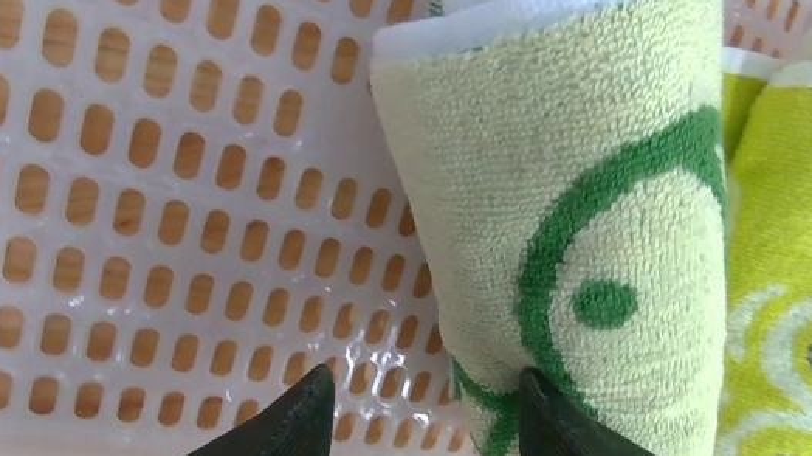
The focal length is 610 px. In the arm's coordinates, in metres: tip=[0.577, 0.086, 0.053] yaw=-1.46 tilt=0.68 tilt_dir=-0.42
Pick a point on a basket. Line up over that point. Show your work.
Basket: at (169, 225)
Going straight down, the gripper lands at: (390, 346)
Error right in the image: about -0.055 m
Error up in the image: about 0.038 m
Image right, in the arm's axes = (cos(yaw), sin(yaw)) = (cos(-1.46), sin(-1.46)) = (0.111, -0.994)
Image up, in the arm's axes = (-sin(yaw), cos(yaw)) = (0.994, 0.111)
Move = error right * image right + error up * image up = -0.055 * (0.111, -0.994) + 0.038 * (0.994, 0.111) = (0.032, 0.059) m
Target = tip + move = (0.577, 0.086) + (0.032, 0.059) = (0.609, 0.145) m
Distance to move = sqrt(0.032^2 + 0.059^2) = 0.067 m
Lined up already (within 0.02 m)? 0.067 >= 0.02, so no
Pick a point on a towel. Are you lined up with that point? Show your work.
Towel: at (549, 110)
Going straight down, the gripper lands at: (390, 346)
Error right in the image: about 0.007 m
Error up in the image: about 0.065 m
Image right, in the arm's axes = (cos(yaw), sin(yaw)) = (cos(-1.46), sin(-1.46)) = (0.111, -0.994)
Image up, in the arm's axes = (-sin(yaw), cos(yaw)) = (0.994, 0.111)
Move = error right * image right + error up * image up = 0.007 * (0.111, -0.994) + 0.065 * (0.994, 0.111) = (0.065, 0.000) m
Target = tip + move = (0.577, 0.086) + (0.065, 0.000) = (0.642, 0.086) m
Distance to move = sqrt(0.065^2 + 0.000^2) = 0.065 m
Lined up (within 0.02 m)? 0.065 >= 0.02, so no
